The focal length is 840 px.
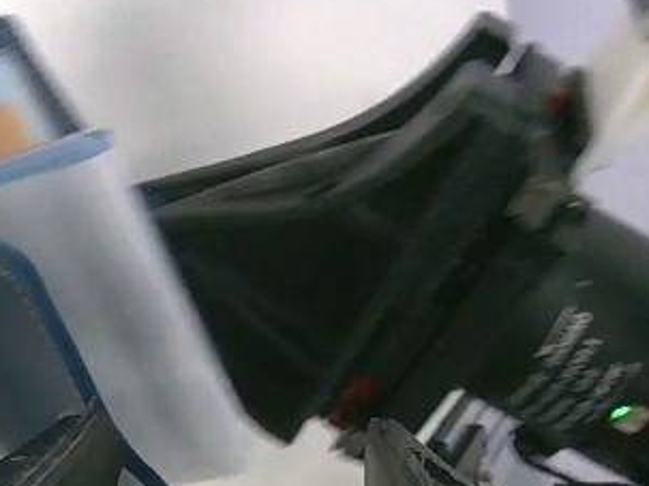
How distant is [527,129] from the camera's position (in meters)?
0.167

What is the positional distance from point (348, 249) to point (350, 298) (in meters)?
0.012

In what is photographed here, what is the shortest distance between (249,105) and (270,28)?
1.48 inches

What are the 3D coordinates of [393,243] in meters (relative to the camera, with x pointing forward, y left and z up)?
(0.186, -0.015, 0.000)

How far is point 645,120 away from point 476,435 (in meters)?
0.421

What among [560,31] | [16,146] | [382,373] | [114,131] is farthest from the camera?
[560,31]

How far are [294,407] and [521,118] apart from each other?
86 mm

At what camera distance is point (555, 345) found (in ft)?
0.622

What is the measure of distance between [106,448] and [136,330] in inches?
0.96

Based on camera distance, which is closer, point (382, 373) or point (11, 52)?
point (382, 373)

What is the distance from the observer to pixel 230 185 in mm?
217

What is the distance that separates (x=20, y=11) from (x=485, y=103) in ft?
0.435

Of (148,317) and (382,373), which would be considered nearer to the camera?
(148,317)

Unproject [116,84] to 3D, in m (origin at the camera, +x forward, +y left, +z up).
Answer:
(0.262, 0.065, 0.049)

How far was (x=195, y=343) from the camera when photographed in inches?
6.33

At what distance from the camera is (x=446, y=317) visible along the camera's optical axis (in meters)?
0.188

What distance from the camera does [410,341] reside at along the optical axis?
7.63 inches

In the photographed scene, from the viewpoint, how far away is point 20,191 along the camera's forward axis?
0.470 feet

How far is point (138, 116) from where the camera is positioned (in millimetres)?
271

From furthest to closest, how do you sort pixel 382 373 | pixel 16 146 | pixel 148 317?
pixel 16 146 > pixel 382 373 > pixel 148 317

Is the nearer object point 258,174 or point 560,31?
point 258,174

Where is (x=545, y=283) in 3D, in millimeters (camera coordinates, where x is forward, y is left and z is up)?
(187, -48, -9)

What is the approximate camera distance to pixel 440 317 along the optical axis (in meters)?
0.190
